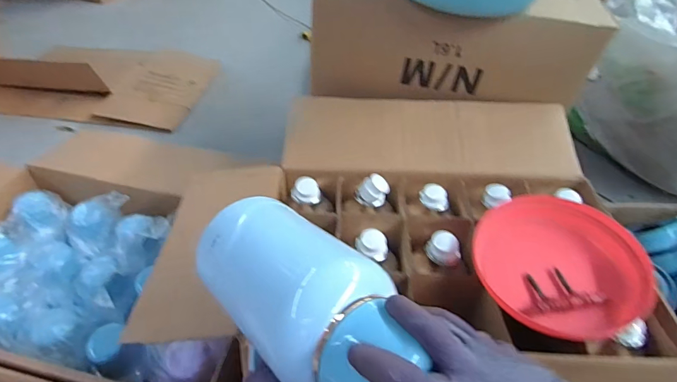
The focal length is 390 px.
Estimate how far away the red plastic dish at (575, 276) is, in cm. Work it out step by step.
Edges: (473, 267), (653, 268)
Physical span ≈ 27.2 cm
Span in pixels = √((653 − 473)² + (268 − 267)²) = 180 px
Depth = focal length × physical span / span in pixels = 390 × 27.2 / 180 = 58.9 cm
